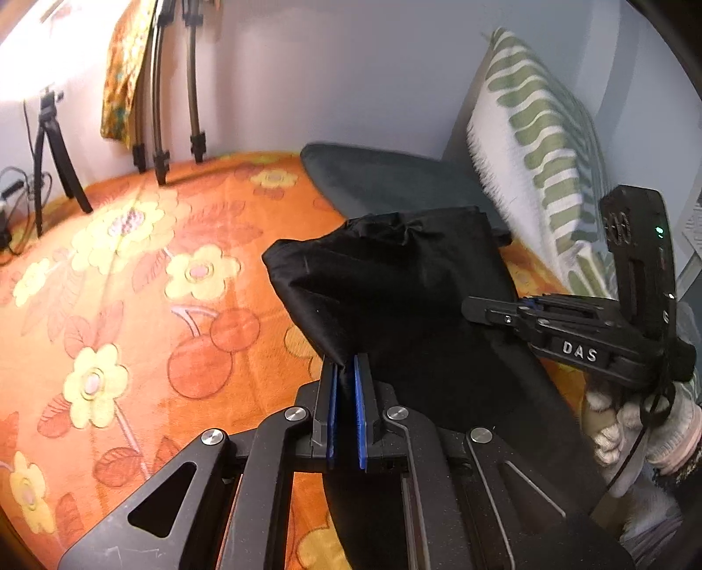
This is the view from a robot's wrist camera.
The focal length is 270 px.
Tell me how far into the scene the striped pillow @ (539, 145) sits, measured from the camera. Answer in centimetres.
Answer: 36.6cm
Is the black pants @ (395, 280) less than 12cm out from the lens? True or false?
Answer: false
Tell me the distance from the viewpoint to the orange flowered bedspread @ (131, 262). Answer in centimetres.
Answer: 20.2cm
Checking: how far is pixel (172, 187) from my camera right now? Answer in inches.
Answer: 11.9in
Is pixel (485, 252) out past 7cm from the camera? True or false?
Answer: true
